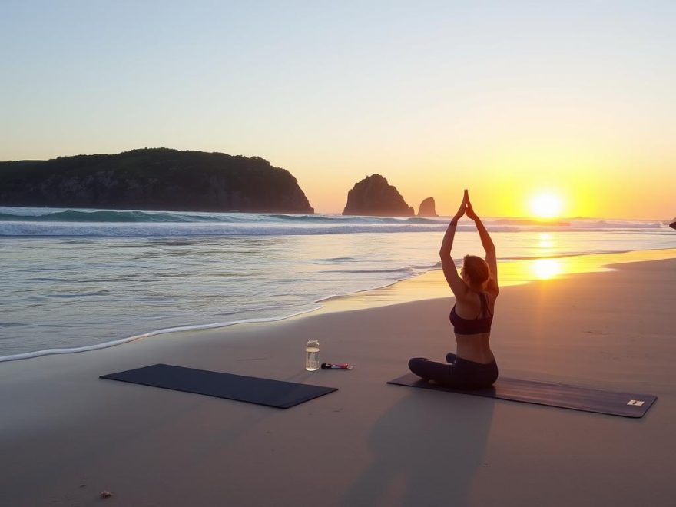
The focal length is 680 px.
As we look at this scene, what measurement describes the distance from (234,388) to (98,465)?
6.19ft

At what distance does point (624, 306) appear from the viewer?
438 inches

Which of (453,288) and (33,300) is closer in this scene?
(453,288)

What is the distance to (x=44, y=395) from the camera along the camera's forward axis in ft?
19.0

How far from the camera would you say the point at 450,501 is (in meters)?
3.77

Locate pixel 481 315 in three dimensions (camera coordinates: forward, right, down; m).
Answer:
(5.76, 1.22, 0.53)

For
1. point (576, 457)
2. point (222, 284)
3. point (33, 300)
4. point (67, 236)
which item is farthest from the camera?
point (67, 236)

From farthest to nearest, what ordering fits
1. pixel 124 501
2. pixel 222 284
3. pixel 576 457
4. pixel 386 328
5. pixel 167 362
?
1. pixel 222 284
2. pixel 386 328
3. pixel 167 362
4. pixel 576 457
5. pixel 124 501

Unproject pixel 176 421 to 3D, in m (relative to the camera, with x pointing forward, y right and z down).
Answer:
(5.18, -1.24, 1.28)

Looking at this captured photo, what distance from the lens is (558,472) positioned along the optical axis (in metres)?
4.20

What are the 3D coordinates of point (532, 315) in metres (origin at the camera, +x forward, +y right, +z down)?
(10.36, 2.98, 0.95)

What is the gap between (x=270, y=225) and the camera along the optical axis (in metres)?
50.9

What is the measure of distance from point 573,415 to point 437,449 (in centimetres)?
140

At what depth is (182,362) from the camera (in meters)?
7.14

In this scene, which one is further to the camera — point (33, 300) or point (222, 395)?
point (33, 300)

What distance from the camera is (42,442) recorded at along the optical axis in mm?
4664

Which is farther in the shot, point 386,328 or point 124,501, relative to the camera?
point 386,328

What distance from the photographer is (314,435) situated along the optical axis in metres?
4.87

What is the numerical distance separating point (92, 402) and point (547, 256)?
71.1 ft

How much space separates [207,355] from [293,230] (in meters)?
36.9

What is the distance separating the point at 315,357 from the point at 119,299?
5727mm

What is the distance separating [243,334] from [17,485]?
4792 millimetres

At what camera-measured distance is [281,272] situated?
54.4 feet
